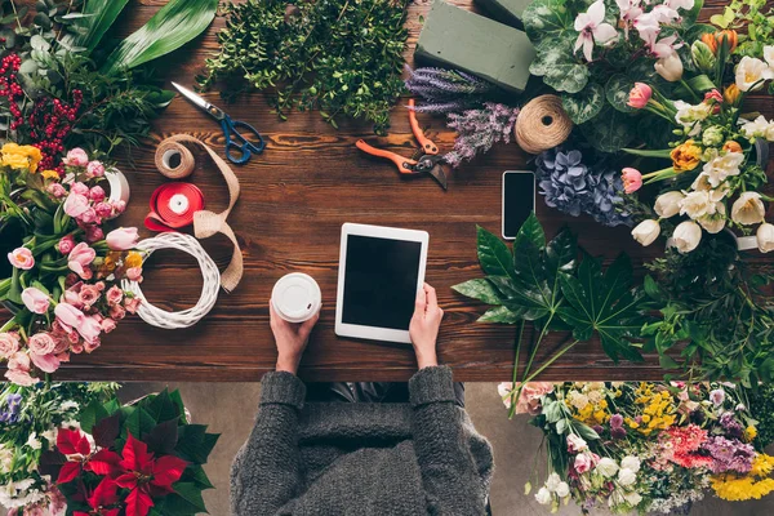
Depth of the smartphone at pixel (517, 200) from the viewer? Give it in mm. approx. 1347mm
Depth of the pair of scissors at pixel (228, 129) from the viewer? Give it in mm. approx. 1346mm
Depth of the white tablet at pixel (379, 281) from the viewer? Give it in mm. approx. 1325mm
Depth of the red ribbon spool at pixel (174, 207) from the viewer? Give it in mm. approx. 1317mm
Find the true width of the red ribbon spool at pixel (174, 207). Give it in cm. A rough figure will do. approx. 9cm
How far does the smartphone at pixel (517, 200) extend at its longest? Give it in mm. approx. 141mm
